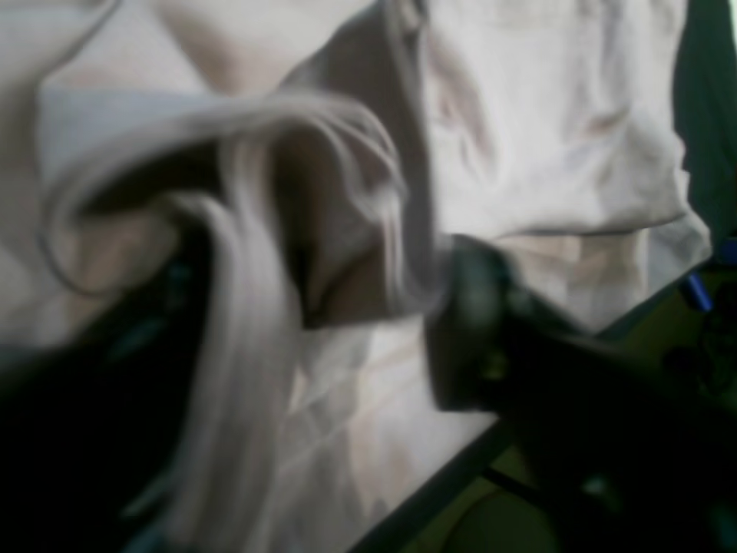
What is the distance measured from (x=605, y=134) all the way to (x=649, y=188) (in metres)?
0.045

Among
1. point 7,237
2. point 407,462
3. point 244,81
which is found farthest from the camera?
point 407,462

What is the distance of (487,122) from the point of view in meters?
0.155

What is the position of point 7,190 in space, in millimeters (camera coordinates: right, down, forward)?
(-71, -17, 76)

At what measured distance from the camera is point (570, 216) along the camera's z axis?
0.187 metres

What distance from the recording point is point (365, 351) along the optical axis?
137 mm

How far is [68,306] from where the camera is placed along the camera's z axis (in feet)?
0.254

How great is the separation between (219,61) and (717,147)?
0.351 meters

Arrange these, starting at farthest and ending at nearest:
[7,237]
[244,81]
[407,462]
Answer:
[407,462]
[244,81]
[7,237]

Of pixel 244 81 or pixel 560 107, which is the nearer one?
pixel 244 81

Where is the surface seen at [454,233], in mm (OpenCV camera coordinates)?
(30, -15, 153)

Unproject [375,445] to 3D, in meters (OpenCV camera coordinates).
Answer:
(0.002, 0.057, 0.141)

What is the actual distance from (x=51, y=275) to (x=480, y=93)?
0.465 ft

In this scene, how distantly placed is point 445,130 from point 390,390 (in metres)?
0.091

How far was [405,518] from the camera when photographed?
5.86 inches

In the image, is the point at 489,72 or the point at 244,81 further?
the point at 489,72

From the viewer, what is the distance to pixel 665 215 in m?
0.229

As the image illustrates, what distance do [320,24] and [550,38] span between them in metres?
0.108

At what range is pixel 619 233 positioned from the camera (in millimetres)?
226

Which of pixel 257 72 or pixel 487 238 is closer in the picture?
pixel 257 72

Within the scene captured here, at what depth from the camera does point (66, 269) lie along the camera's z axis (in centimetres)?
7.7

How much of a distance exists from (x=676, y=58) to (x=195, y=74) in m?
0.283

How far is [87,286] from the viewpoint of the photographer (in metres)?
0.079
